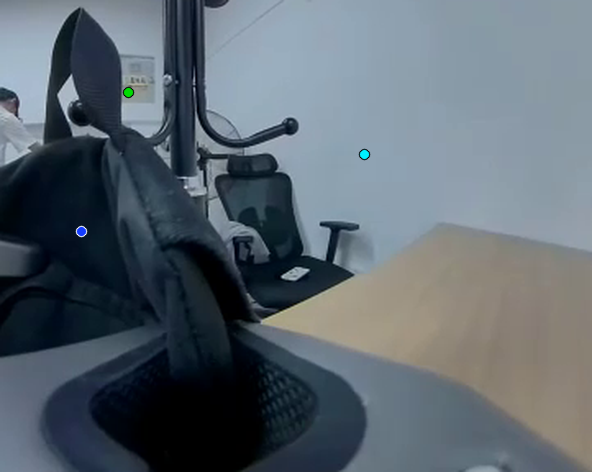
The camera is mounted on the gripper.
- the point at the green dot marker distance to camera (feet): 6
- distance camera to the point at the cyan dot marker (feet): 4
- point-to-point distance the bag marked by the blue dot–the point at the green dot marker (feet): 9
